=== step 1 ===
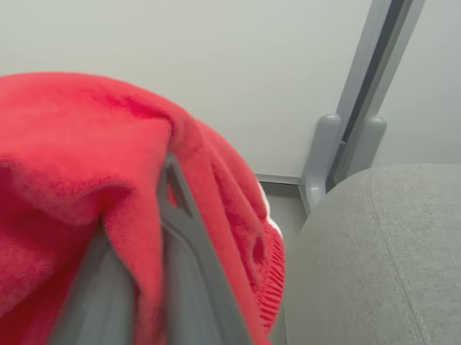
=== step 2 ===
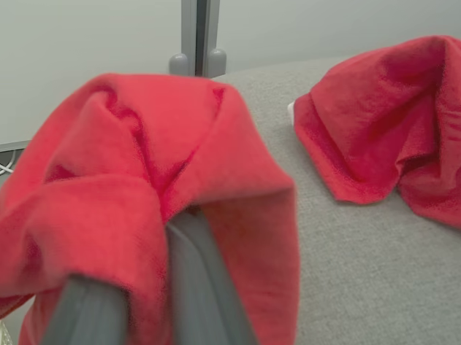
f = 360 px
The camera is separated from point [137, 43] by 64.5 cm.
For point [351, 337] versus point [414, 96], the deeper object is point [414, 96].
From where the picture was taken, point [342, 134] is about 27.8 cm away.
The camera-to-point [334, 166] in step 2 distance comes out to 28.9 cm.
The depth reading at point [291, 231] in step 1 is 78.9 cm.
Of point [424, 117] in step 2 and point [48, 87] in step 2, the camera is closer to point [424, 117] in step 2.
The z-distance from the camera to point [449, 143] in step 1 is 74.5 cm.
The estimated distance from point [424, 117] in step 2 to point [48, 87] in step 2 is 62.3 cm.
